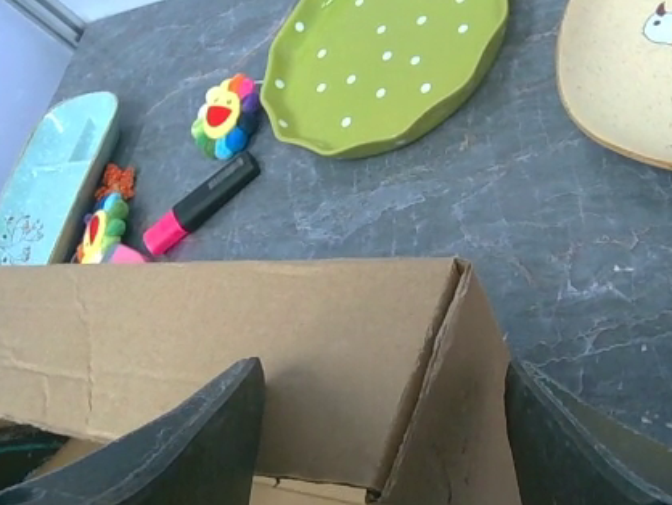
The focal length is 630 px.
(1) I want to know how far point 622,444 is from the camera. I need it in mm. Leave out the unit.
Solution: 88
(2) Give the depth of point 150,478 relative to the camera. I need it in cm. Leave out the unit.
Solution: 8.3
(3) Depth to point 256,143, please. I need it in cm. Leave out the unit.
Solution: 49.6
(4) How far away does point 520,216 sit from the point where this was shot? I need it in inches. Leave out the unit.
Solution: 13.3
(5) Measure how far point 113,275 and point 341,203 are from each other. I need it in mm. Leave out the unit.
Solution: 226
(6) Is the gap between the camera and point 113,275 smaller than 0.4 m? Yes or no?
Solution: yes
